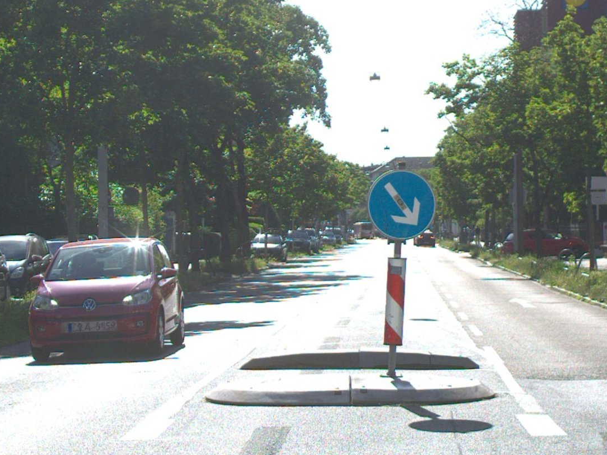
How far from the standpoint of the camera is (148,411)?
51.3ft

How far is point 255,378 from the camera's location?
18966 millimetres

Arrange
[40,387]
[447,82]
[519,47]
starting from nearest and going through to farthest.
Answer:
[40,387] < [447,82] < [519,47]

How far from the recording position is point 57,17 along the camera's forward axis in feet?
118

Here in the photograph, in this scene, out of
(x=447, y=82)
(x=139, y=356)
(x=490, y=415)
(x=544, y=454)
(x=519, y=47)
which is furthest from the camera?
(x=519, y=47)

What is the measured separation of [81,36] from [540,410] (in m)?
22.5

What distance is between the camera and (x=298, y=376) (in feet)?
63.0

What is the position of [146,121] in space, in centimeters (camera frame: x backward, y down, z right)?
(-3959, -219, -326)

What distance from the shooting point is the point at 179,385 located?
18.4 meters

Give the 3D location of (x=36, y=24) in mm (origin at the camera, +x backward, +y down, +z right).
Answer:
(-39316, -4156, -5493)

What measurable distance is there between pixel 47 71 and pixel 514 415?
25107mm

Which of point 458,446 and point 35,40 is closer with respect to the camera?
point 458,446

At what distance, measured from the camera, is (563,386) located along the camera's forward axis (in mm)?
18271

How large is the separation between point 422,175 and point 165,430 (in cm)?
360

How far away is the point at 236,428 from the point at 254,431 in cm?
20

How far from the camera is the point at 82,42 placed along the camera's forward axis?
37.0 meters

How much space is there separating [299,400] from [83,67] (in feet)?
74.8

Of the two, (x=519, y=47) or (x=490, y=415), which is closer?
(x=490, y=415)

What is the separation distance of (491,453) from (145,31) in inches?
1003

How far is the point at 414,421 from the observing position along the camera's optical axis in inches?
568

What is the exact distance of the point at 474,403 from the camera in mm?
15882

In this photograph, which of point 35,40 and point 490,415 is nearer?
point 490,415

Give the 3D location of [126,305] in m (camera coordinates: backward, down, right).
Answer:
(-23.55, 0.96, -2.19)
